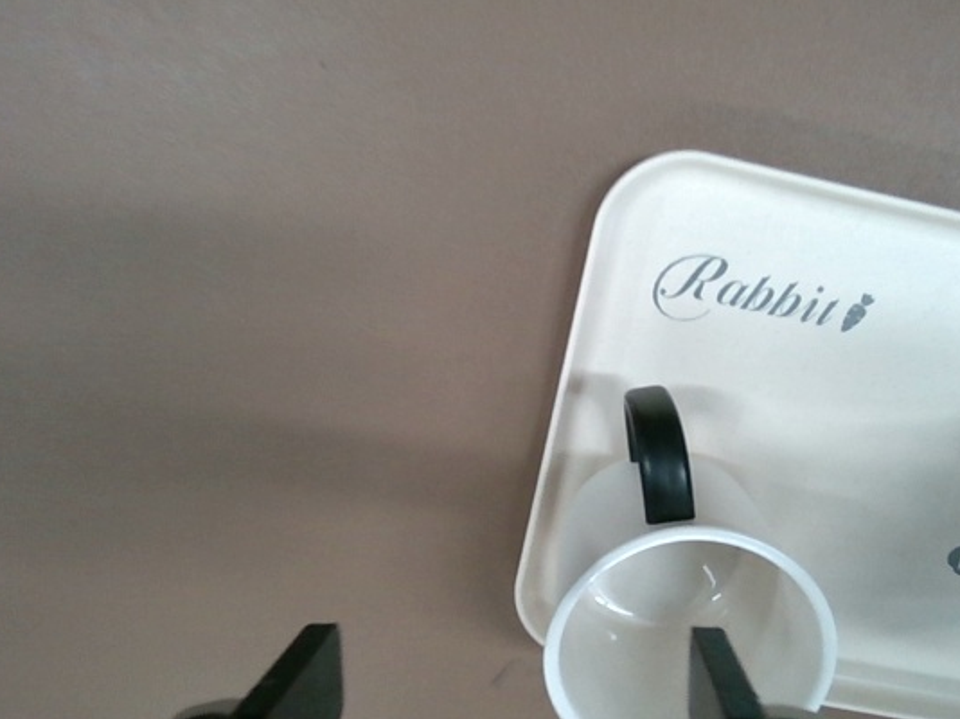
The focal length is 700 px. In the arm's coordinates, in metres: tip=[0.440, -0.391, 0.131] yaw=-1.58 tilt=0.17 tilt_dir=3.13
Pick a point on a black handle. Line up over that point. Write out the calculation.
Black handle: at (657, 453)
Spot straight below the gripper: (533, 468)
Gap right in the image ≈ 0.043 m
Gap up in the image ≈ 0.031 m
Image right, in the arm's axes = (cos(yaw), sin(yaw)) = (cos(-1.58), sin(-1.58)) = (-0.009, -1.000)
Image up, in the arm's axes = (-sin(yaw), cos(yaw)) = (1.000, -0.009)
Move = gap right × image right + gap up × image up = 0.043 × (-0.009, -1.000) + 0.031 × (1.000, -0.009) = (0.031, -0.043) m
New position = tip + move = (0.440, -0.391) + (0.031, -0.043) = (0.471, -0.434) m
Distance to move = √(0.031² + (-0.043)²) = 0.053 m
Lined up before the move (within 0.02 m)? 0.053 ≥ 0.02, so no
